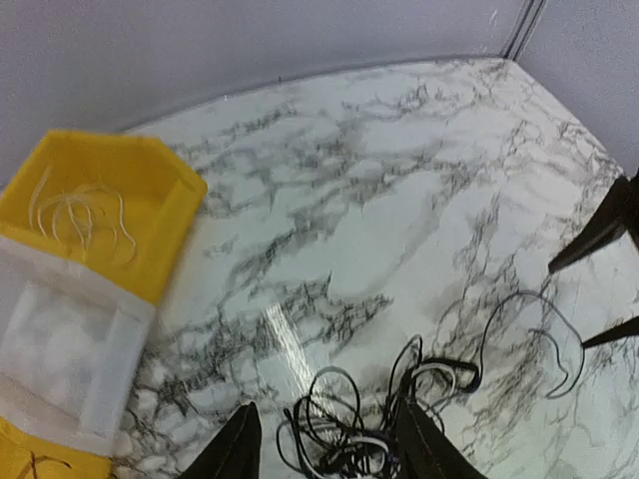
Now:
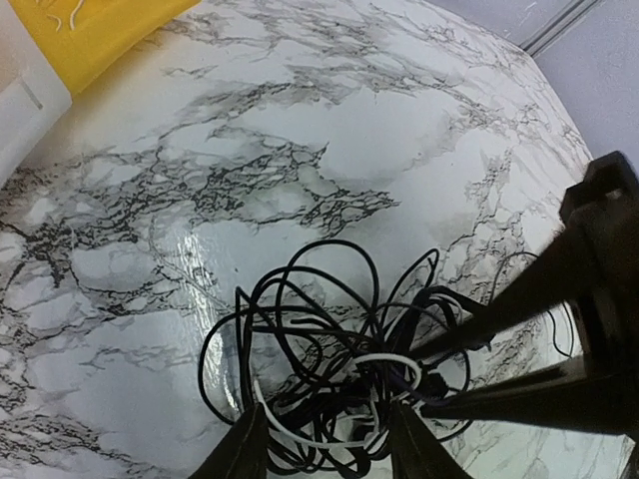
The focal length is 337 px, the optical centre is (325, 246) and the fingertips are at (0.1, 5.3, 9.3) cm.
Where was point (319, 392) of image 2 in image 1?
[345, 451]
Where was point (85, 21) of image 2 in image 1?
[143, 249]
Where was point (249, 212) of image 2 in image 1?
[287, 344]
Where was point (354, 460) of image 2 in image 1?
out of view
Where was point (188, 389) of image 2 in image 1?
[275, 457]
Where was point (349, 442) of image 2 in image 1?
[375, 473]
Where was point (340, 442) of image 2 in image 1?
[371, 475]
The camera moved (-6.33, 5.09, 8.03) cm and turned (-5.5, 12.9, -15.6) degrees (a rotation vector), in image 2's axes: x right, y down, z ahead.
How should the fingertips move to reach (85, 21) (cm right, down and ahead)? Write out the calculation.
In image 1: (143, 249)
Lens distortion: too large to triangulate
Depth by eye ≈ 10.9 cm
Right of the camera ≈ -11.7 cm
Down from the camera ≈ -10.9 cm
Offset = (right, down, depth) - fingertips = (-11.7, -10.9, 10.9) - (0.1, 5.3, 9.3) = (-11.8, -16.2, 1.6) cm
If I closed now, would that point be between the fingertips? no
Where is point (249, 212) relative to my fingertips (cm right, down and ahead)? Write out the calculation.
In image 1: (287, 344)
Lens distortion: too large to triangulate
Depth by eye ≈ 16.5 cm
Right of the camera = (x - centre x) · depth / focal length = (249 - 325) · 16.5 / 337 = -3.7 cm
Down from the camera = (y - centre y) · depth / focal length = (212 - 246) · 16.5 / 337 = -1.7 cm
Offset = (right, down, depth) - fingertips = (-3.7, -1.7, 16.5) - (0.1, 5.3, 9.3) = (-3.8, -7.0, 7.2) cm
If I closed now, would that point be between the fingertips? no
